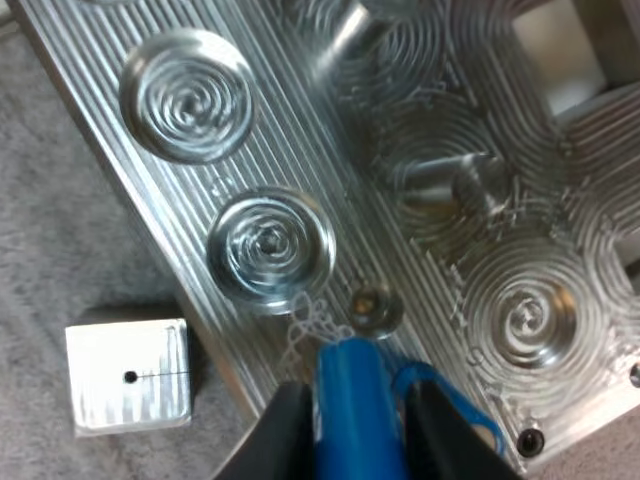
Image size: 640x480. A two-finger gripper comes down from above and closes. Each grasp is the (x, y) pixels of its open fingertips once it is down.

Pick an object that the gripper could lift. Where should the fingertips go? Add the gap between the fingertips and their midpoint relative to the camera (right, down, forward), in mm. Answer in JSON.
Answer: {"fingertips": [[437, 123], [445, 247]], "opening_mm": 38, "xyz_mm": [35, -19, 185]}

